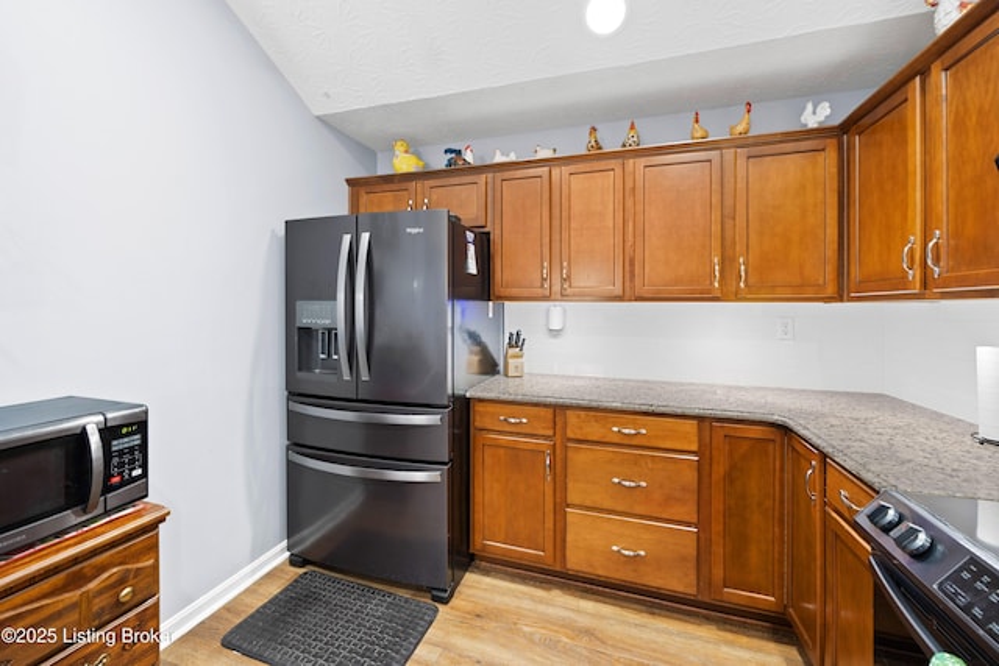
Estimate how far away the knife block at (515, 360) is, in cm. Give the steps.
Opposite edges: (514, 347), (514, 377)
True size ~ 18.0 cm
Size in the image = 377 - 347 = 30 px
Focal length ~ 440 px
Distance = focal length * true size / size in the image = 440 * 18.0 / 30 = 264.0 cm
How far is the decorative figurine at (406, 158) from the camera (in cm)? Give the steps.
Opposite edges: (402, 139), (402, 173)
True size ~ 21.2 cm
Size in the image = 173 - 139 = 34 px
Distance = focal length * true size / size in the image = 440 * 21.2 / 34 = 274.4 cm
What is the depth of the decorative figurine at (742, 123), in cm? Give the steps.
Opposite edges: (751, 102), (730, 136)
True size ~ 19.3 cm
Size in the image = sqrt((751 - 730)**2 + (136 - 102)**2) = 40 px
Distance = focal length * true size / size in the image = 440 * 19.3 / 40 = 212.3 cm
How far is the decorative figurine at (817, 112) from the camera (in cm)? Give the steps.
Opposite edges: (801, 114), (831, 114)
True size ~ 14.3 cm
Size in the image = 831 - 801 = 30 px
Distance = focal length * true size / size in the image = 440 * 14.3 / 30 = 209.7 cm
